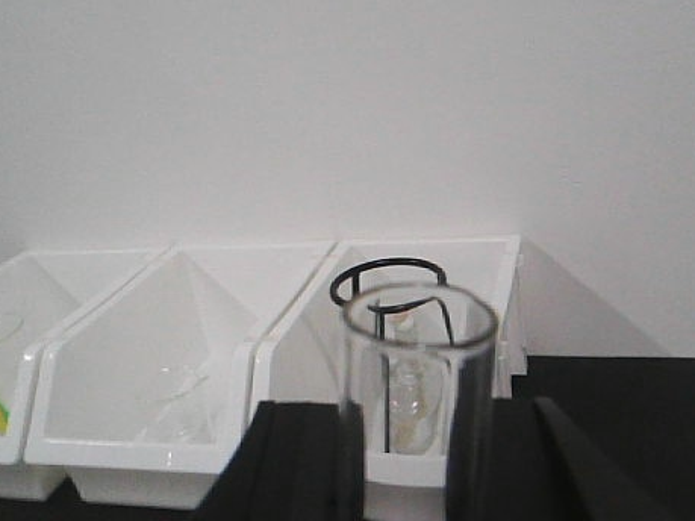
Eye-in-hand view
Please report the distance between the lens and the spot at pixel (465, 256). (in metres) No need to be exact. 0.61 m
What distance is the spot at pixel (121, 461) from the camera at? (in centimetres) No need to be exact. 49 cm
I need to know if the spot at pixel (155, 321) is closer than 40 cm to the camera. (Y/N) N
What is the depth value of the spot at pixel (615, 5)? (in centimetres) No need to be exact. 52 cm
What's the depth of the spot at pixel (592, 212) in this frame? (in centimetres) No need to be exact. 58 cm
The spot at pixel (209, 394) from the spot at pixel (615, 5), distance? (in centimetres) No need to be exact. 44 cm
